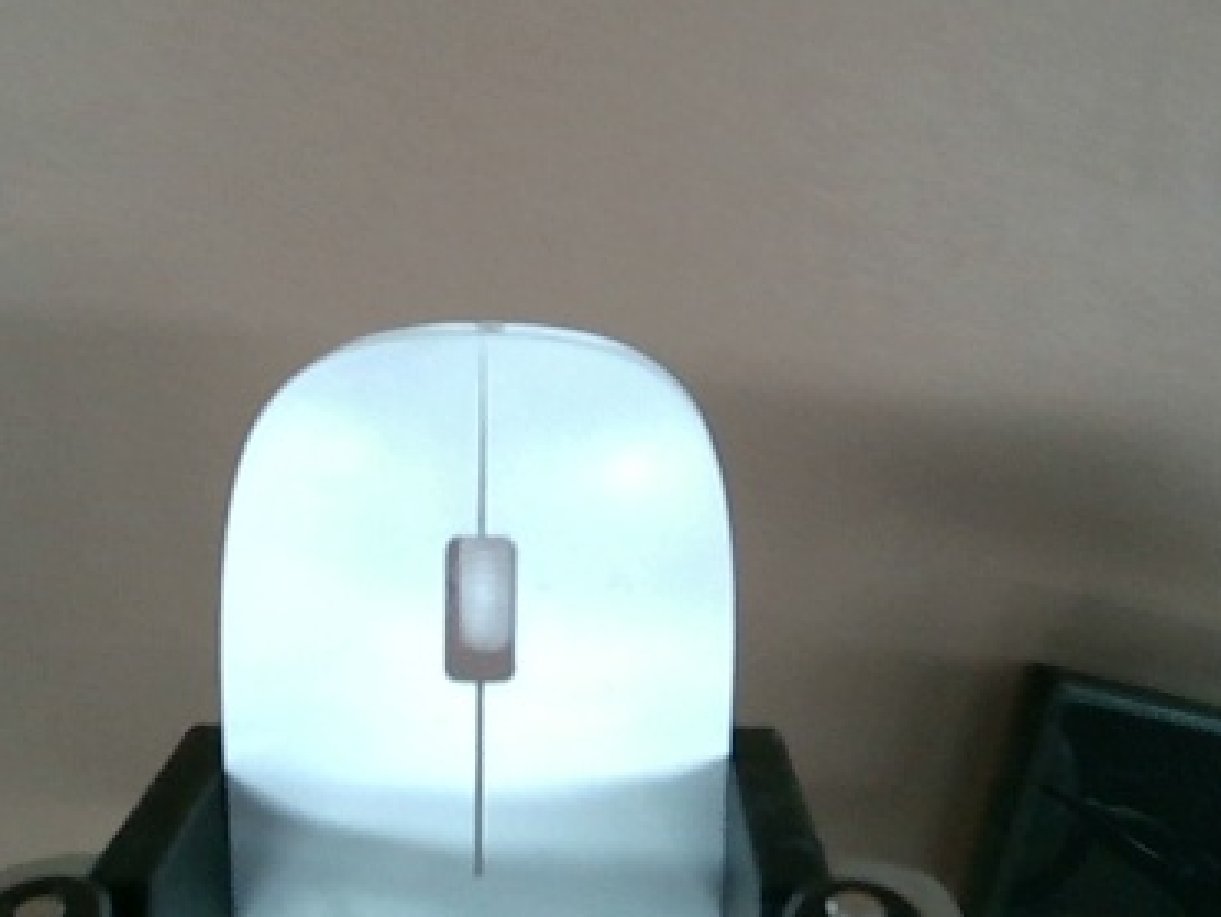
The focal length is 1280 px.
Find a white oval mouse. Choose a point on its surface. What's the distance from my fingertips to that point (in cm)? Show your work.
Where the fingertips would meet: at (481, 834), depth ~ 16.4 cm
White oval mouse: at (480, 552), depth ~ 13.4 cm
Ahead = object depth - fingertip depth = 13.4 - 16.4 = -3.0 cm
Right of the fingertips ~ 0.2 cm
Down from the fingertips ~ -4.1 cm
Straight-line distance = sqrt(ahead**2 + right**2 + down**2) = sqrt((-3.0)**2 + 0.2**2 + (-4.1)**2) = 5.1 cm
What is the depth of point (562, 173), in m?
0.296
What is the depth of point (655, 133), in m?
0.296
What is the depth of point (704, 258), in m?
0.299
